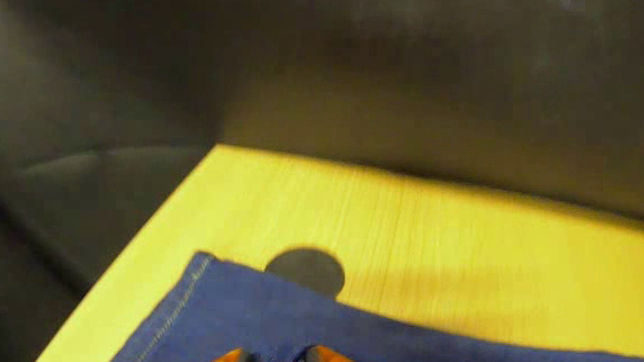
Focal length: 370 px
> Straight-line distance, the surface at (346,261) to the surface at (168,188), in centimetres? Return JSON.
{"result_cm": 21.5}
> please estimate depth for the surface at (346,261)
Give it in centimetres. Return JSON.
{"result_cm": 22.7}
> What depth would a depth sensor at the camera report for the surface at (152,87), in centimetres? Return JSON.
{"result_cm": 26.9}
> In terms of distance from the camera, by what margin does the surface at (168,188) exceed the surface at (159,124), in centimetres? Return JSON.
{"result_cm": 4.8}
